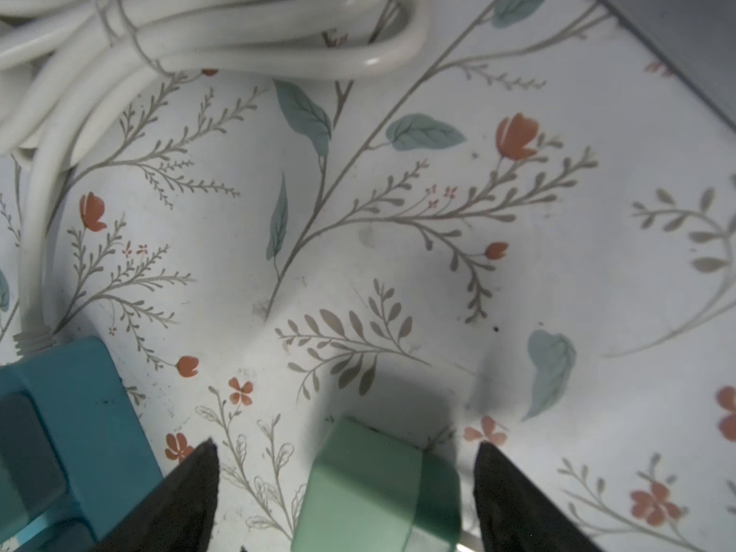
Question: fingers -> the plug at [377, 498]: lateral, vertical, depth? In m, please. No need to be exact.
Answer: right by 0.01 m / down by 0.01 m / back by 0.01 m

